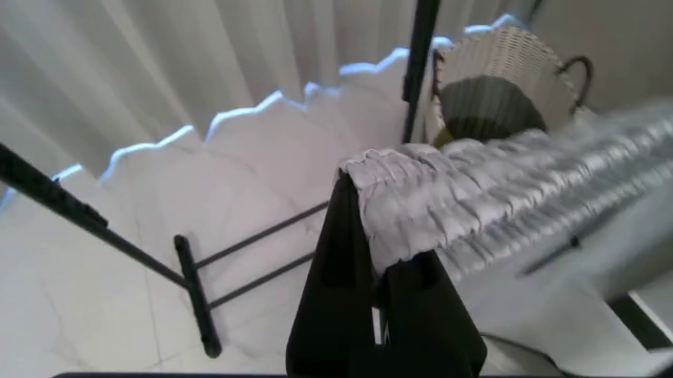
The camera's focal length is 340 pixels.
Q1. What's the length of the vector from the surface at (108,121) to the surface at (338,82)?
A1. 889 mm

Q2. What's the length of the vector from the surface at (188,221) to the surface at (68,340)?
A2. 470 mm

Q3. What's the length of the vector from the surface at (27,296) to the surface at (354,80)?
A3. 1409 mm

Q4. Does the surface at (188,221) appear closer to the camera than the surface at (338,82) in this picture? (yes/no)
A4. Yes

